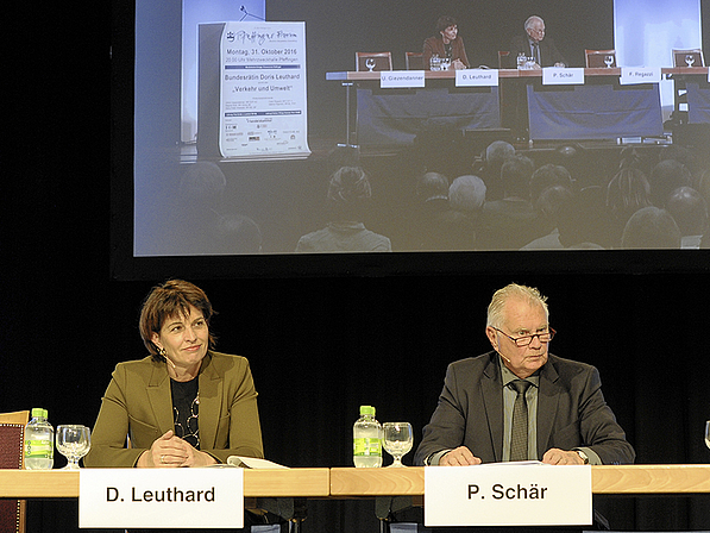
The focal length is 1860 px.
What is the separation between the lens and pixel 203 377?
18.1ft

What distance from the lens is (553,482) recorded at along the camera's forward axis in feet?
11.6

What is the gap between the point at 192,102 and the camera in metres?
8.52

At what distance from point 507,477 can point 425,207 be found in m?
4.82

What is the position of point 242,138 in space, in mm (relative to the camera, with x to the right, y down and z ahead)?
(-512, -580, 8452)

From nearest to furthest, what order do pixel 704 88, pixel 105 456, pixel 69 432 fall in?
pixel 69 432, pixel 105 456, pixel 704 88

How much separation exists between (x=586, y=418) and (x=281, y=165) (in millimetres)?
3569

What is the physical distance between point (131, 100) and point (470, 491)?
5370 millimetres

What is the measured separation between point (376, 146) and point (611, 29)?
1168 millimetres

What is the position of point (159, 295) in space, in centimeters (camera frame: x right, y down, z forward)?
(-57, 9, 549)

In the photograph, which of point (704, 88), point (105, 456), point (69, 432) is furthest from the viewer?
point (704, 88)

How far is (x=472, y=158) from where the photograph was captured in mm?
8291

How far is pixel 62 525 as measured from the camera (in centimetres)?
863

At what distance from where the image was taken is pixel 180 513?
3499 millimetres

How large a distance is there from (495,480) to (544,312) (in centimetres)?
171

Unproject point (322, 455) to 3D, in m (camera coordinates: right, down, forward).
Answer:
(-0.15, 0.86, 8.49)

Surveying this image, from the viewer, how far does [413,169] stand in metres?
8.34

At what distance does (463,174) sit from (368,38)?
767 millimetres

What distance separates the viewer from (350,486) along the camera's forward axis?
3672 millimetres

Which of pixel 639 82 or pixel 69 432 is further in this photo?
pixel 639 82

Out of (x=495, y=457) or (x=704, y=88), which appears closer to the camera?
(x=495, y=457)

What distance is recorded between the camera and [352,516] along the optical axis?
8383mm

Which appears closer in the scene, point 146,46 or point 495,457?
point 495,457
